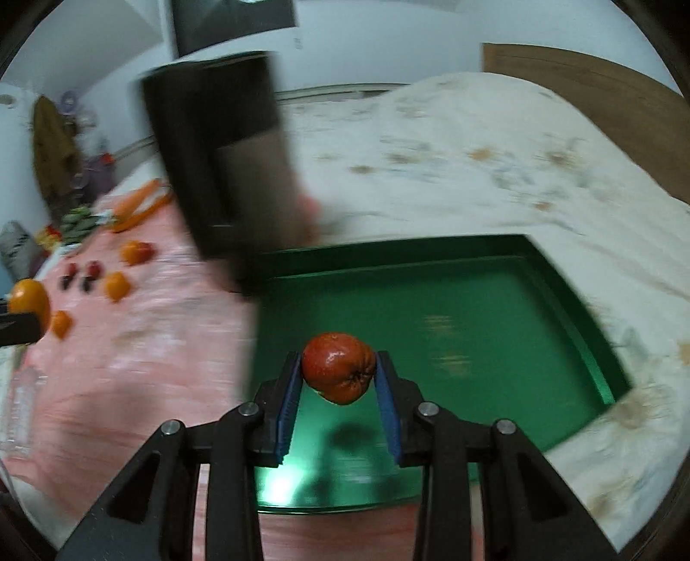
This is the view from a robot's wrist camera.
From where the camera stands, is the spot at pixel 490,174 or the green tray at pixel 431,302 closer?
the green tray at pixel 431,302
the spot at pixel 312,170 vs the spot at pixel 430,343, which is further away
the spot at pixel 312,170
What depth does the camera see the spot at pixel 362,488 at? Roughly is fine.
13 centimetres
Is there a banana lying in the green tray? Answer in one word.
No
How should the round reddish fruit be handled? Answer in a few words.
Grip gently to avoid bruising
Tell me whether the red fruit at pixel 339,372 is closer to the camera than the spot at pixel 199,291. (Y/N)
Y
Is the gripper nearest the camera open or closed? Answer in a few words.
Closed around an object
